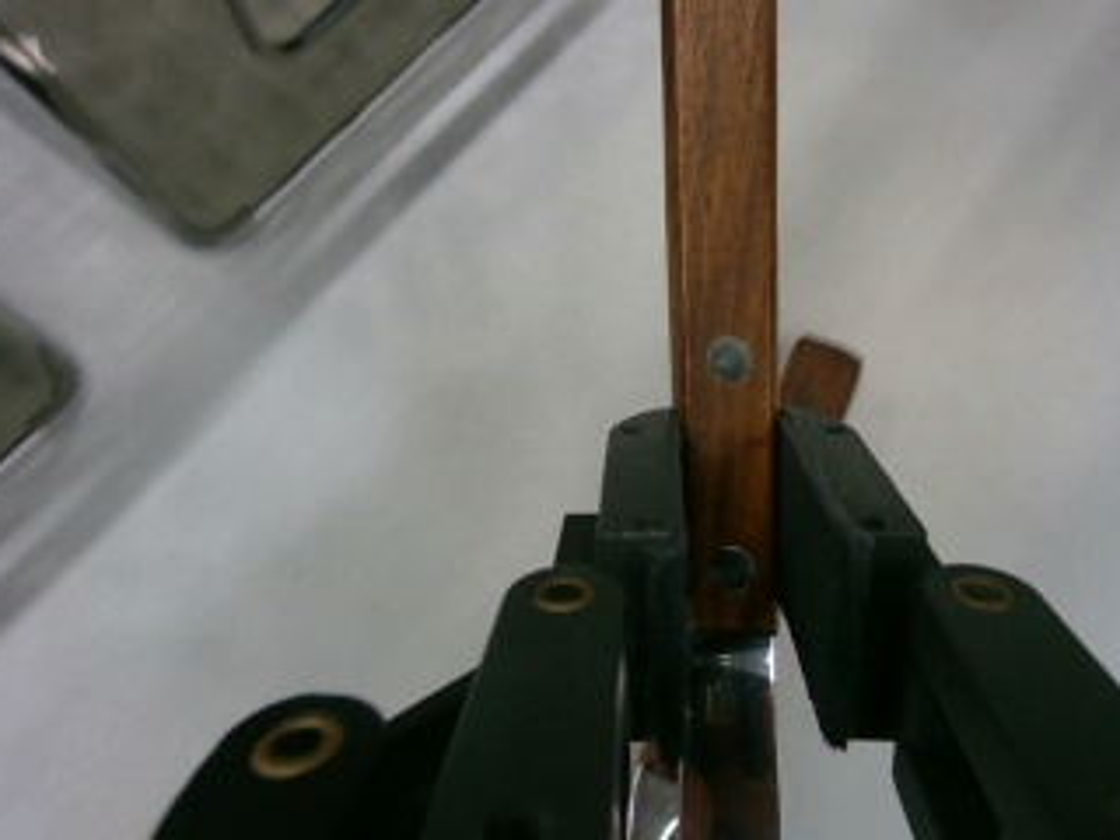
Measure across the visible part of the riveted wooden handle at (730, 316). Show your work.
Real span: about 1.2 cm
Edges: (673, 316), (775, 316)
Apparent span = 775 - 673 = 102 px
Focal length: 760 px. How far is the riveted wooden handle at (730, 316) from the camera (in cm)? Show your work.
Depth = focal length * real span / apparent span = 760 * 1.2 / 102 = 8.9 cm
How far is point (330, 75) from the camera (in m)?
0.16
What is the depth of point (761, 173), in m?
0.09
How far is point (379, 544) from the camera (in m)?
0.16
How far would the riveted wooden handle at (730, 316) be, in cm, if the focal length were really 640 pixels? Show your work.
Depth = focal length * real span / apparent span = 640 * 1.2 / 102 = 7.5 cm
